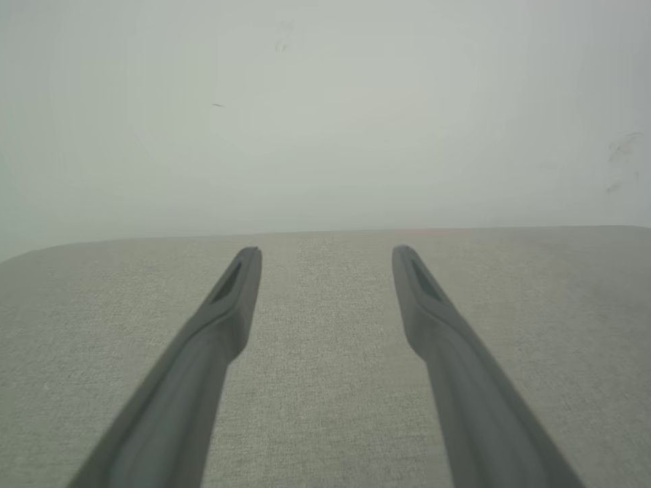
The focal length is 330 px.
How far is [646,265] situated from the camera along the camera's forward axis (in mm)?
415

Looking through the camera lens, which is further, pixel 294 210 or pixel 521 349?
pixel 294 210

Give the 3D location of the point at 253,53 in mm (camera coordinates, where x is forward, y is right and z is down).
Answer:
(516, -113, -301)

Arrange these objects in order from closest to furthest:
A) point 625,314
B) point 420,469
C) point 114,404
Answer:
point 420,469, point 114,404, point 625,314

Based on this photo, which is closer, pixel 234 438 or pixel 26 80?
pixel 234 438

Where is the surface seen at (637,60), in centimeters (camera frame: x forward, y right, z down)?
(57.5, 60.0, -35.3)

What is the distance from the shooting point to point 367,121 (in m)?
0.582

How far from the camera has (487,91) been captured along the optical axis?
579 mm

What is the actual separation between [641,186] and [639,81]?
0.809ft

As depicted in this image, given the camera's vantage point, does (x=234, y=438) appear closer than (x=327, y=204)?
Yes

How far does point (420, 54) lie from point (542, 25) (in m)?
0.223

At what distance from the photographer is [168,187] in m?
0.603

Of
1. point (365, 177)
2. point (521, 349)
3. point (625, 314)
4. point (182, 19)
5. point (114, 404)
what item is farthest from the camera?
point (365, 177)

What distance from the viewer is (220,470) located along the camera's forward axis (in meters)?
0.202

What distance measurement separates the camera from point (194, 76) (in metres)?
0.524

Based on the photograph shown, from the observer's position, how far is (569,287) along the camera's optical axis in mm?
364

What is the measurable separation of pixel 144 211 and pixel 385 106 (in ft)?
1.557

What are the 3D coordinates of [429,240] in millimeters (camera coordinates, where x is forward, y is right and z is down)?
(465, 148, -6)

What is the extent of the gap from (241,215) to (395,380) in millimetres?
468

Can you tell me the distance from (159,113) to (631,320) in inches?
27.14

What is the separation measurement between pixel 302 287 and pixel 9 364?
25.0 cm

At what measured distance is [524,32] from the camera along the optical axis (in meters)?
0.537

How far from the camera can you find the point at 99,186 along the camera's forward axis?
59.0 centimetres
